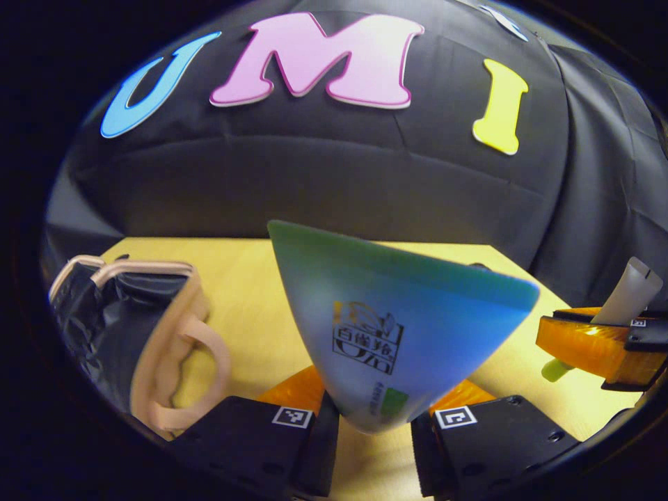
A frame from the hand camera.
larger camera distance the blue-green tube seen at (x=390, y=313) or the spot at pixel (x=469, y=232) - The spot at pixel (x=469, y=232).
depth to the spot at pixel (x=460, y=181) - 15.4 in.
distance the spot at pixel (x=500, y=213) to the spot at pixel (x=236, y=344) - 24.6 in.
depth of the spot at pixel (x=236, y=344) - 8.8 in.
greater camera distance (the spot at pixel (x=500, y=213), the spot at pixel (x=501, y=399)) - The spot at pixel (x=500, y=213).
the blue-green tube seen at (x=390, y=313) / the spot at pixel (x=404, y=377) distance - 1.0 in.
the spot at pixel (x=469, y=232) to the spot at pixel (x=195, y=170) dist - 25.2 in.
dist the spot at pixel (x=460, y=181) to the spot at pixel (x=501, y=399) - 18.1 in.
